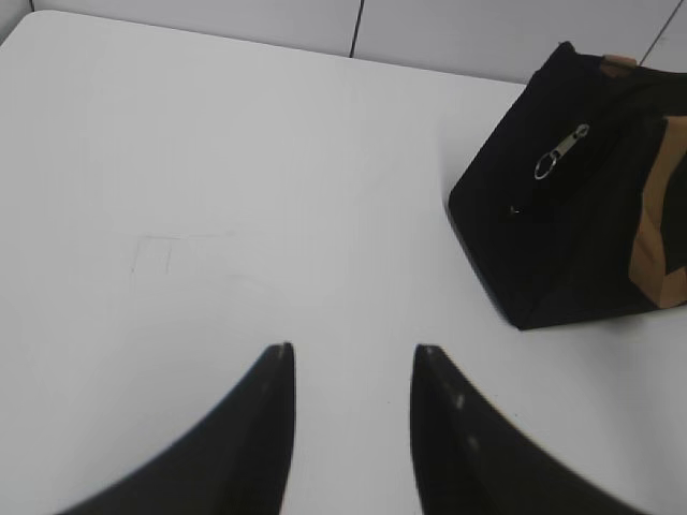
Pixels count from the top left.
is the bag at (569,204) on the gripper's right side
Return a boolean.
True
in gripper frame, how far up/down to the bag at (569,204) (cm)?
3.1 down
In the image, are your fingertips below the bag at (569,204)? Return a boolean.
True
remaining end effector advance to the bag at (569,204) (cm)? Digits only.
25.4
